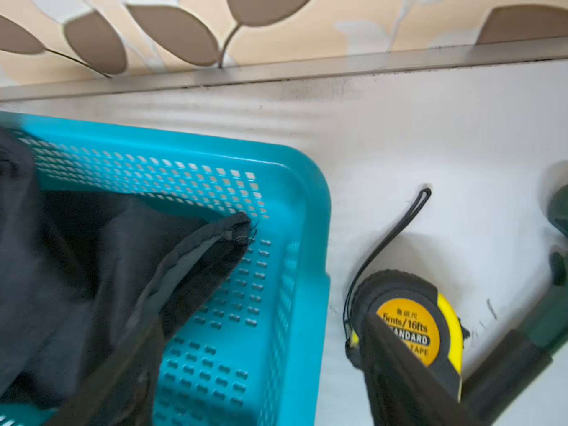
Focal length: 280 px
Operator: How far laterally do the gripper fingers have to travel to be aligned with the teal basket at pixel <241, 361>, in centimeters?
Robot: Left by 1.1 cm.
Operator: How far laterally do the gripper fingers have to travel to be aligned with the dark tool handle at pixel <515, 363>, in centimeters?
Robot: Right by 17.2 cm.
Operator: How far laterally do the gripper fingers have to travel to be aligned with the cloth at pixel <21, 293>, in centimeters?
Robot: Left by 16.3 cm.
Operator: What's the along-axis gap between the gripper tips and the cloth at pixel <21, 293>, in centimeters?
Robot: 7.9 cm.
Operator: Tell me whether the jaws would still fall short of the dark tool handle at pixel <515, 363> once pushed 3 cm along their axis. (Y/N)
Robot: Y.
Operator: How far away from the viewer does the teal basket at pixel <241, 361> sit, in centimeters?
Robot: 22.7 cm.
